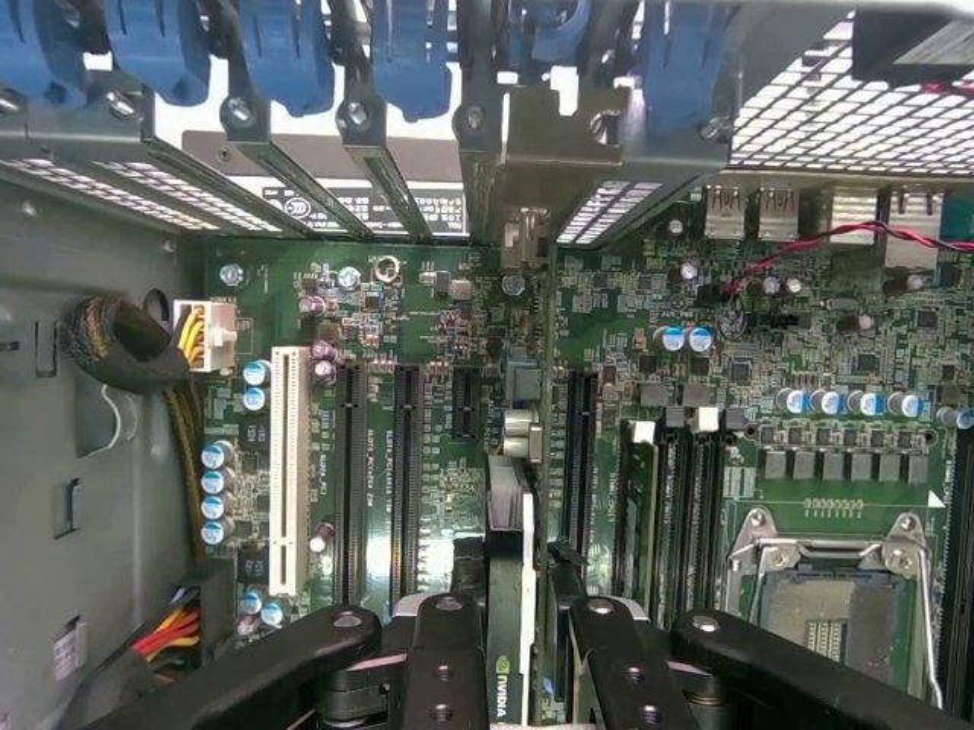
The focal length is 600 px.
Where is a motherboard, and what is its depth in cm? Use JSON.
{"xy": [725, 432], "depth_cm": 20.1}
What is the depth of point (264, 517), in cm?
21.5
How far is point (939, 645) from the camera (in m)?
0.220
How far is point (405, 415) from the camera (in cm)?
21.5
